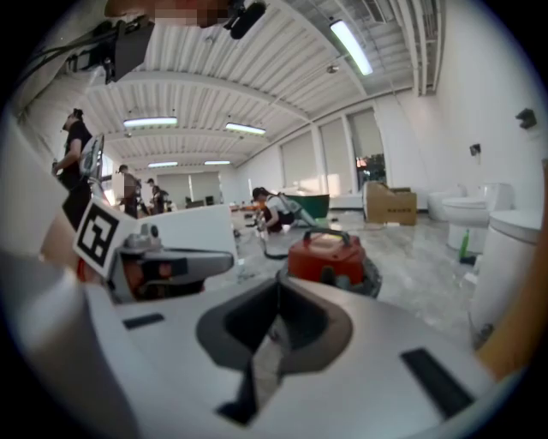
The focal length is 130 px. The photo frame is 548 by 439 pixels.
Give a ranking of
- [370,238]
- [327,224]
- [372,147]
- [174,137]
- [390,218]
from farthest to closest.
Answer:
[174,137]
[372,147]
[327,224]
[390,218]
[370,238]

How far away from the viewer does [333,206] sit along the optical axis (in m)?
3.552

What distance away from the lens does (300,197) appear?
8.407 ft

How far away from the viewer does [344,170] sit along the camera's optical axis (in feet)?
10.502

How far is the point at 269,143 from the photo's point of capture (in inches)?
184.18

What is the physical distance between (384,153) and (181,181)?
25.342 feet

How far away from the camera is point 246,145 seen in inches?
195.07

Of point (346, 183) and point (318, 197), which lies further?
point (346, 183)

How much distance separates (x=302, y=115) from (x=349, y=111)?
126.6 centimetres

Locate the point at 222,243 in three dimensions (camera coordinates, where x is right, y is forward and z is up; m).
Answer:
(-0.513, 1.102, -0.265)

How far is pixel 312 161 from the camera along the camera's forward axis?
3.873 metres

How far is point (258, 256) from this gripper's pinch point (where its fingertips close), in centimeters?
126.0

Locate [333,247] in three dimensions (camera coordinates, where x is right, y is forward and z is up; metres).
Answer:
(0.145, 0.317, -0.085)

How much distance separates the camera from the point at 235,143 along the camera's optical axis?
4482 millimetres

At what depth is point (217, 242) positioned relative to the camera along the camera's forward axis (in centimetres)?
107.1

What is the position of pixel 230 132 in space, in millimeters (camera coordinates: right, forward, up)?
(-1563, 3656, 2706)

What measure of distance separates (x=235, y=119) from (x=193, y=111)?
116.3 centimetres

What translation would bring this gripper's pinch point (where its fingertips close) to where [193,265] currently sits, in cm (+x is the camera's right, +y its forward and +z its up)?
(-8.7, 1.5, -0.3)

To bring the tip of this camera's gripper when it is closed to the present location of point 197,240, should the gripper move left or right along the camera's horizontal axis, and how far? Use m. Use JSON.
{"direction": "left", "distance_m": 0.655}

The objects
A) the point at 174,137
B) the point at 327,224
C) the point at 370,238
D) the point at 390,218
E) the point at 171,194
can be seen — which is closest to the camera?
the point at 370,238

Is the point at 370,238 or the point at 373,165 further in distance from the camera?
the point at 373,165

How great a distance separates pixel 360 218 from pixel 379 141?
198.4 cm

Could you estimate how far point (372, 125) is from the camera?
2.354 meters

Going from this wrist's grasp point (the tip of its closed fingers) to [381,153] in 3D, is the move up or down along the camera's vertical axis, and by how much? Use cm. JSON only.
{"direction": "up", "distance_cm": 150.5}

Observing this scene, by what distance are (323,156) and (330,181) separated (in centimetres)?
77.8

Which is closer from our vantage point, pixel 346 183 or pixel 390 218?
pixel 390 218

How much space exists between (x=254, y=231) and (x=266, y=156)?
4008 mm
